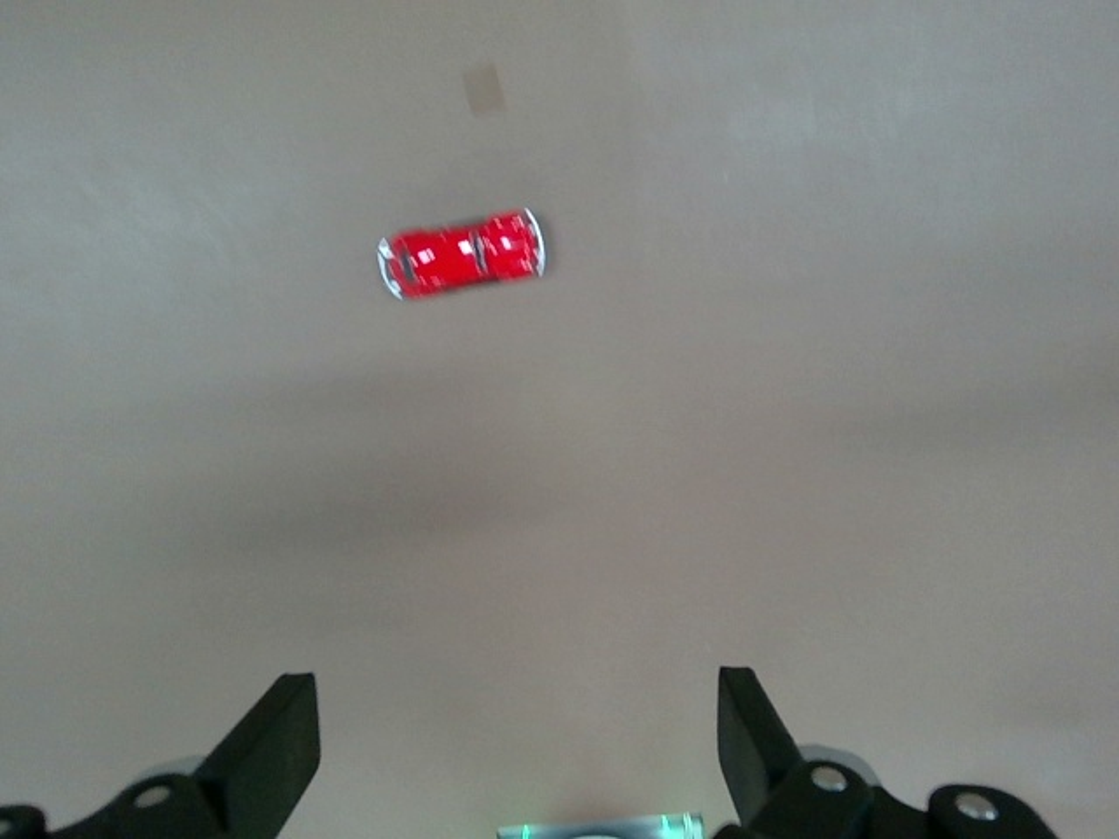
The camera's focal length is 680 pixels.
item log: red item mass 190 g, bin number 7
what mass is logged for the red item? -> 190 g
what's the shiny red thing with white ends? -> a toy car
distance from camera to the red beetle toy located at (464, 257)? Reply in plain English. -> Along the camera's viewing axis, the red beetle toy located at (464, 257) is 475 mm out.
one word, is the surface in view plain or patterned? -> Plain
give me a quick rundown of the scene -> A small red toy car sits on a plain greyish surface, with a faint tan square mark above it. Two black gripper fingers reach in from the bottom corners. Part of a pale teal, shiny object shows at the bottom edge between them.
